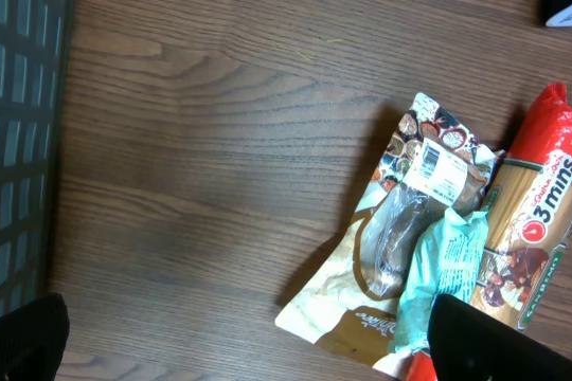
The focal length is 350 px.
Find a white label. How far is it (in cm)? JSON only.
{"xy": [436, 174], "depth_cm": 26.8}
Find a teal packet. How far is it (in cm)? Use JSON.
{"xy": [450, 243], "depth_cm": 26.2}
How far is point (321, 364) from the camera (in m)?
0.329
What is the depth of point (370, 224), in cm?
27.6
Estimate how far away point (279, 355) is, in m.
0.326
